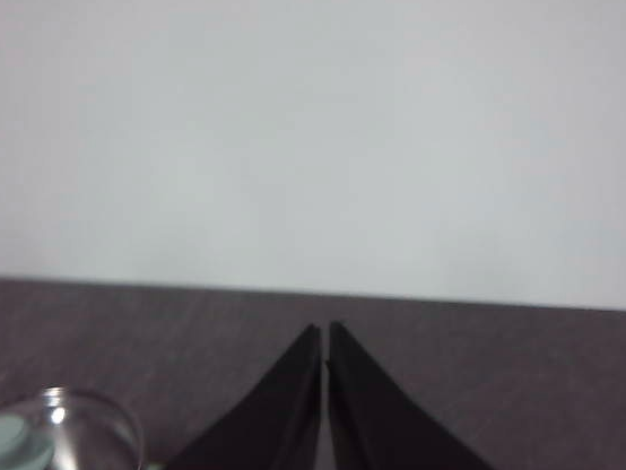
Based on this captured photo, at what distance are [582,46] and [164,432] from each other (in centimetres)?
67.0

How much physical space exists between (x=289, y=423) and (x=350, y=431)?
0.013 metres

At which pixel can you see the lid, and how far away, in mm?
[36, 446], 330 mm

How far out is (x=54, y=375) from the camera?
2.109ft

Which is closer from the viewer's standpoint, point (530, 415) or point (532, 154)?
point (530, 415)

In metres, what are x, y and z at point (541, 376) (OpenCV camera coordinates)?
(0.286, 0.177, 0.641)

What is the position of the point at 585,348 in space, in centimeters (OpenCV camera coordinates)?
(36.8, 15.3, 69.0)

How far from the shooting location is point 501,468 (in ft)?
1.707

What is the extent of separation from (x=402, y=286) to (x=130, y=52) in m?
0.520

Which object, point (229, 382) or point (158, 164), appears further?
point (158, 164)

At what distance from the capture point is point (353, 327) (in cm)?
73.2

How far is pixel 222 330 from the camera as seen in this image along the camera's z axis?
28.62 inches

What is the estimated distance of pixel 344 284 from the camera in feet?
2.654

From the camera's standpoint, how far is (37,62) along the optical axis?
0.712m

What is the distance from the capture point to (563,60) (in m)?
0.634

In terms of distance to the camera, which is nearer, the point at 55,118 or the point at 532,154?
the point at 532,154

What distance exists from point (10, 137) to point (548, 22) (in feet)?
2.503

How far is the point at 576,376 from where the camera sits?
64.1 centimetres
